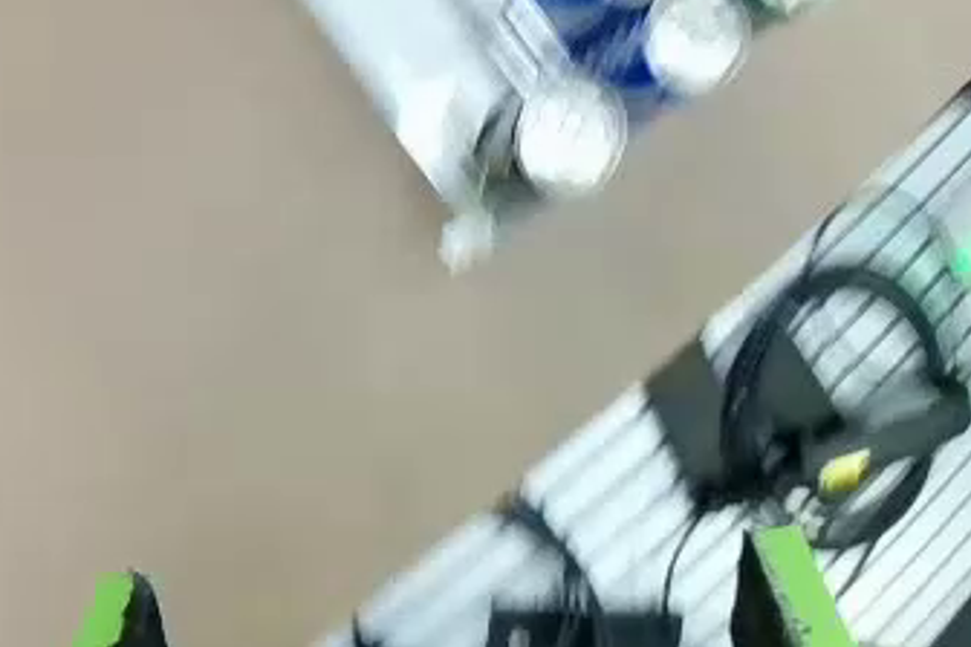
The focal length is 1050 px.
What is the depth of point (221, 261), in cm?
56.4
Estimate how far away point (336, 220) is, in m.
0.575
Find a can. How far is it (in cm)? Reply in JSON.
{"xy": [556, 140], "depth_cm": 46.4}
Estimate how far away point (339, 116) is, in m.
0.576
